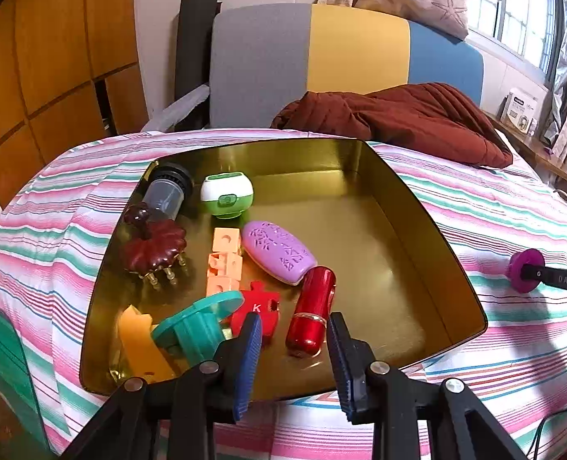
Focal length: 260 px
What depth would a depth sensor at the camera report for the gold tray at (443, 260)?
176 mm
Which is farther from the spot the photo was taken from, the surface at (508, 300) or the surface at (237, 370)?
the surface at (508, 300)
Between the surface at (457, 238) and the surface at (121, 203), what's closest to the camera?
the surface at (457, 238)
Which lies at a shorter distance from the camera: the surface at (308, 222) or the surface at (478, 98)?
the surface at (308, 222)
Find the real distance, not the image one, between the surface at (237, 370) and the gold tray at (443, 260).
179 mm
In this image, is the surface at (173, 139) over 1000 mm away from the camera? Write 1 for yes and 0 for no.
0
